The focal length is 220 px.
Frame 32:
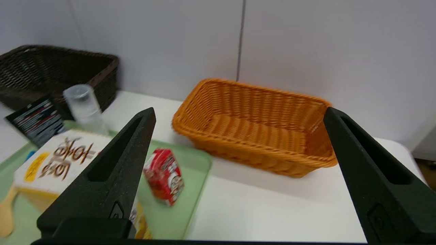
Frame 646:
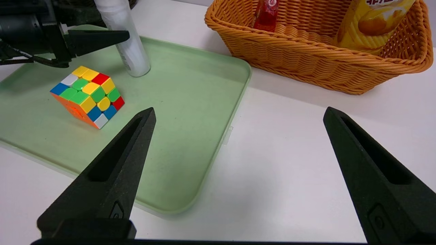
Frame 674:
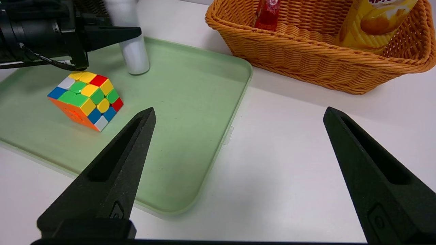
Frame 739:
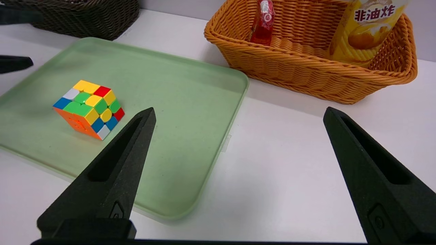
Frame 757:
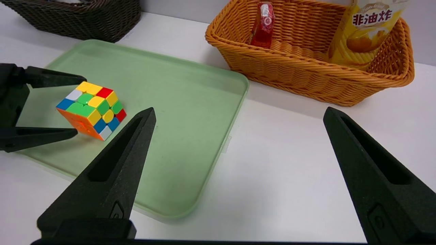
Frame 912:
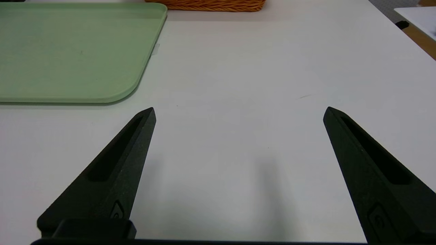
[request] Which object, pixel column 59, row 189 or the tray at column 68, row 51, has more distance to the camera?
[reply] the tray at column 68, row 51
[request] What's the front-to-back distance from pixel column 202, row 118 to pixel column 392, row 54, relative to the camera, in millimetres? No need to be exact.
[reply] 88 millimetres
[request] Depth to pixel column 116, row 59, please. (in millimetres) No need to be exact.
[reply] 307 millimetres
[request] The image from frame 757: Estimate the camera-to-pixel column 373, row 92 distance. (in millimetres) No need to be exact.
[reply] 305 millimetres
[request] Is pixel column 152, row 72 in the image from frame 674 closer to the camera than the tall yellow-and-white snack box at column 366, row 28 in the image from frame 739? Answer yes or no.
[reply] no
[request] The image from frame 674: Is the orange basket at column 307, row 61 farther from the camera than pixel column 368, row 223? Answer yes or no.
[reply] yes
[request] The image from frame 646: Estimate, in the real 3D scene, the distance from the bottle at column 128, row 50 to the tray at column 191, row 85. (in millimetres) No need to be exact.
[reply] 109 millimetres
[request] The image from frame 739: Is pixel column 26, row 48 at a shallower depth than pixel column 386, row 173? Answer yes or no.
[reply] no
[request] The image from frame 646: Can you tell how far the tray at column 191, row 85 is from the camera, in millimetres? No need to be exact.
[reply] 367 millimetres
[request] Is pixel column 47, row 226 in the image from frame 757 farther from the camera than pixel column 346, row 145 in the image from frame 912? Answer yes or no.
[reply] no
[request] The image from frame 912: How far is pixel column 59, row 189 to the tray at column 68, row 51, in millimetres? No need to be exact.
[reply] 233 millimetres
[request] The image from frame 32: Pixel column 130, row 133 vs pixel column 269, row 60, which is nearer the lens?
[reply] pixel column 130, row 133
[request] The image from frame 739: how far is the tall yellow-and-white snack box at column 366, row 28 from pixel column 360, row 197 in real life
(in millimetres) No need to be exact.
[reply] 289 millimetres
